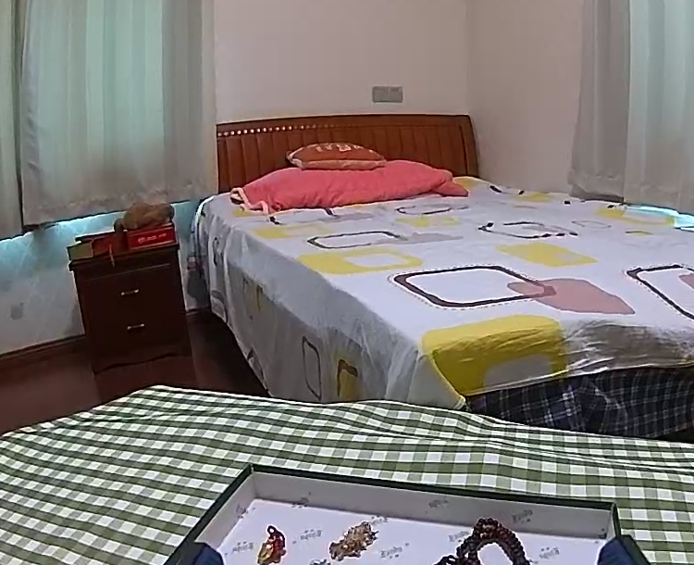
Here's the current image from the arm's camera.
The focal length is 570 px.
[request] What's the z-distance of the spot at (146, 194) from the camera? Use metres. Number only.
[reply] 2.484
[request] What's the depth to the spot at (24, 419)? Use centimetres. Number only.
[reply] 188.0
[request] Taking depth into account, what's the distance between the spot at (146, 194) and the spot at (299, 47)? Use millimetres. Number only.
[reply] 1033
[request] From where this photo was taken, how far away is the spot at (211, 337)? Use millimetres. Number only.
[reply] 2527
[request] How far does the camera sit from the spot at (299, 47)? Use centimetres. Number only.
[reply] 270.7
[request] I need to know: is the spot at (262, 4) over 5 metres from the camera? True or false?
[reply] false
